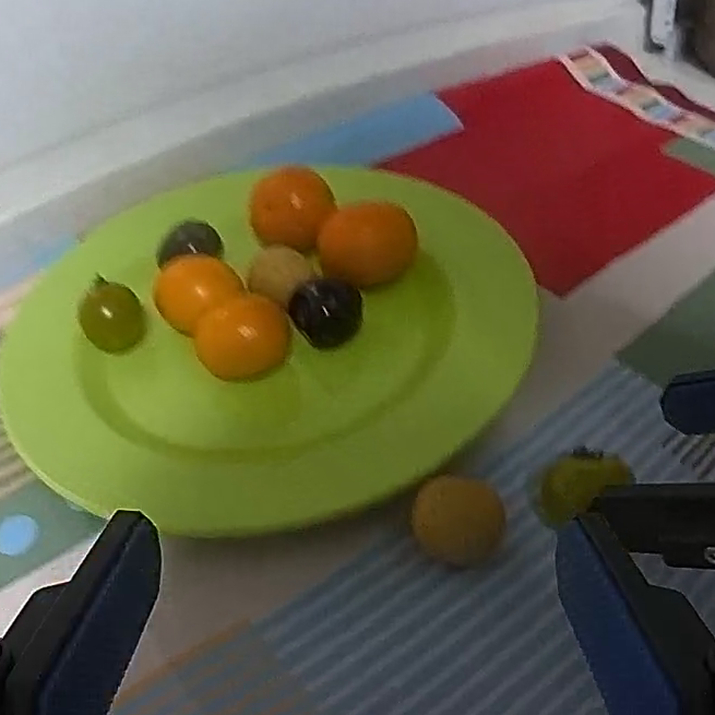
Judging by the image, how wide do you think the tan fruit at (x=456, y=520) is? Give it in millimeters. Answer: 28
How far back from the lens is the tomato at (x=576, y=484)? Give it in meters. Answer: 0.183
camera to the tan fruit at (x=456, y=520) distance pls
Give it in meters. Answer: 0.179
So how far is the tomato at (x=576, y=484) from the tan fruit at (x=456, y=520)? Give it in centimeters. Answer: 3.7
